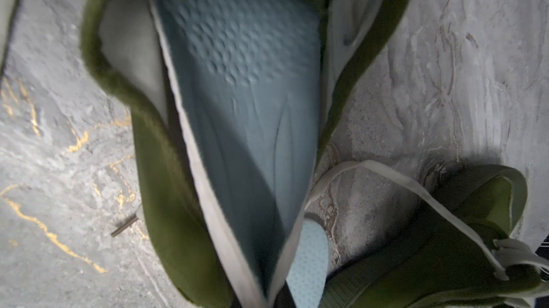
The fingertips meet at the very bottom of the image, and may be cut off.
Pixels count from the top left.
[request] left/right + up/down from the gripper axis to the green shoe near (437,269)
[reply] 13.9 cm right / 6.4 cm down.
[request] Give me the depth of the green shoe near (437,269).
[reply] 18.1 cm.
